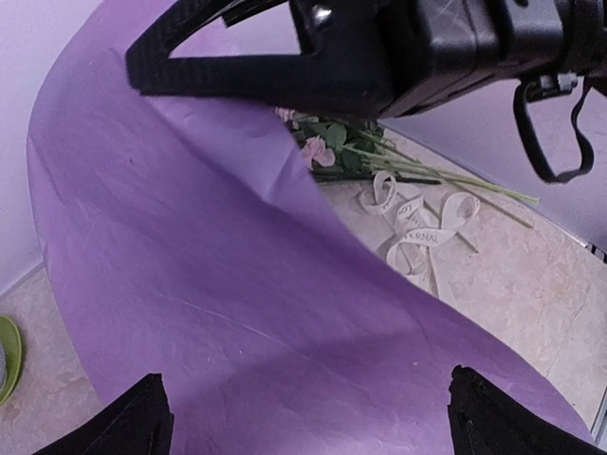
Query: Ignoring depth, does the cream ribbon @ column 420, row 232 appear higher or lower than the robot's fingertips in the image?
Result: higher
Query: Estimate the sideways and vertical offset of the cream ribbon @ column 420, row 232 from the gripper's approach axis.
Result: right: 0.159 m / down: 0.112 m
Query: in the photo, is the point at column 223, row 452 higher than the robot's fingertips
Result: no
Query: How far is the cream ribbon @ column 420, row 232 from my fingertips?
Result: roughly 0.382 m
